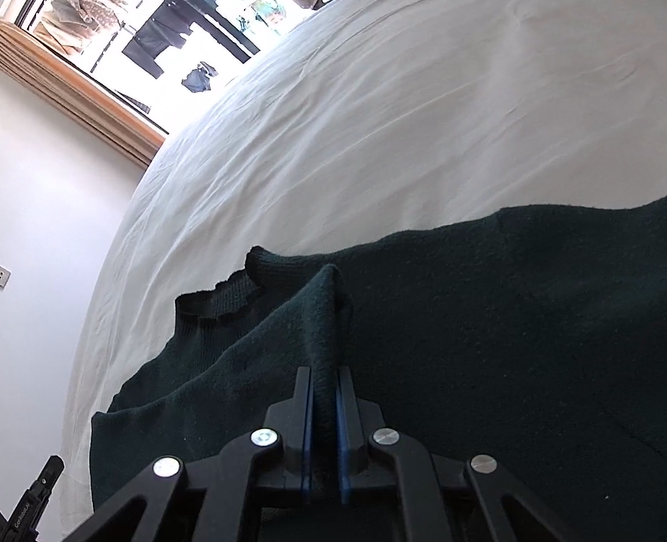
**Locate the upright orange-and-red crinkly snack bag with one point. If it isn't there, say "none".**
none

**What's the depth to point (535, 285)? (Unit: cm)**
12.0cm

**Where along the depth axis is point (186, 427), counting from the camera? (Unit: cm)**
18.6cm

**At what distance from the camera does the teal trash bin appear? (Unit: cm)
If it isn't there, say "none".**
none

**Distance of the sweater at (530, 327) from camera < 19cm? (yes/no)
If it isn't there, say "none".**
yes

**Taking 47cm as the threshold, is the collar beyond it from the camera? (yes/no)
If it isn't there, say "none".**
no

